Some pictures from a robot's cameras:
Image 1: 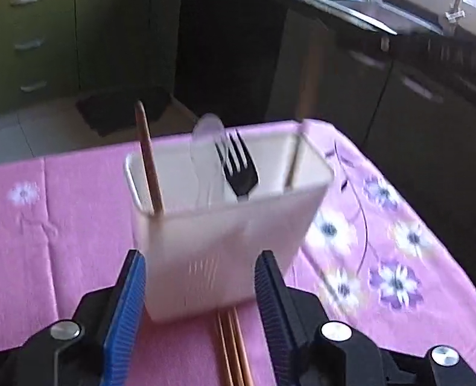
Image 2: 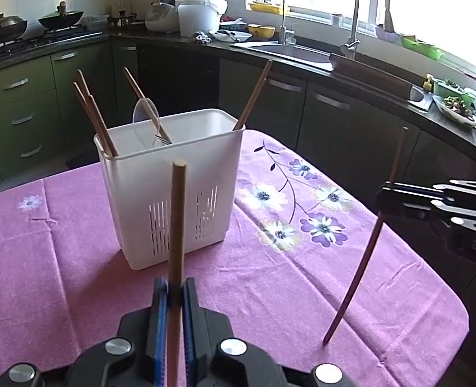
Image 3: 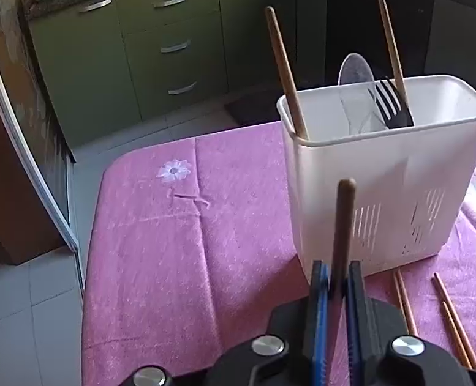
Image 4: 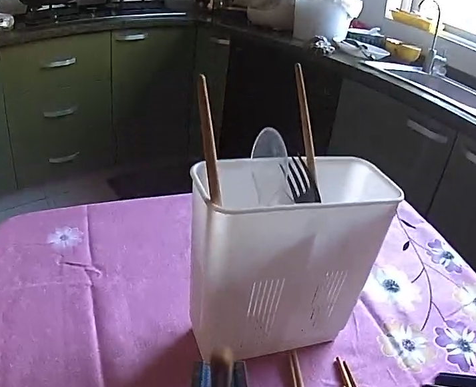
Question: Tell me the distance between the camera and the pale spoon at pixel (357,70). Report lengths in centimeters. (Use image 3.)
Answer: Looks like 23.4 centimetres.

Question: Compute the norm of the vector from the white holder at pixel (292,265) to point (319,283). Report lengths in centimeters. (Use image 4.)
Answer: Around 3.7 centimetres, point to point.

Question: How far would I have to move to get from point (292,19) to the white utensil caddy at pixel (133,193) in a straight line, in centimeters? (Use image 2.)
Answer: Close to 152.8 centimetres.

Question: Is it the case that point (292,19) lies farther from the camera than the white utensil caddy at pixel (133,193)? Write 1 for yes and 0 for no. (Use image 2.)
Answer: 1

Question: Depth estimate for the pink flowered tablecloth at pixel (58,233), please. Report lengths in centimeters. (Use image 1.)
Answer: It's 36.9 centimetres away.

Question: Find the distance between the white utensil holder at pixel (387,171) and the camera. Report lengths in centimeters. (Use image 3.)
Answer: 22.1 centimetres or so.

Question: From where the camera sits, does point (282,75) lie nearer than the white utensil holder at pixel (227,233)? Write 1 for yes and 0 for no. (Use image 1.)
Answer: 0

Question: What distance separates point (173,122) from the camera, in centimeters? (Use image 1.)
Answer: I'd say 176.3 centimetres.

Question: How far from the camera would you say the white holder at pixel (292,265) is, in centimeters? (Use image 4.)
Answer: I'd estimate 27.2 centimetres.

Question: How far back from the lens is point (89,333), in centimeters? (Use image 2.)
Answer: I'd say 25.8 centimetres.

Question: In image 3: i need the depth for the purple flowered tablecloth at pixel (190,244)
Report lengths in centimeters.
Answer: It's roughly 36.8 centimetres from the lens.

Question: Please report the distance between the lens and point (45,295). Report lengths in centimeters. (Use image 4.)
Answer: Roughly 35.9 centimetres from the viewpoint.

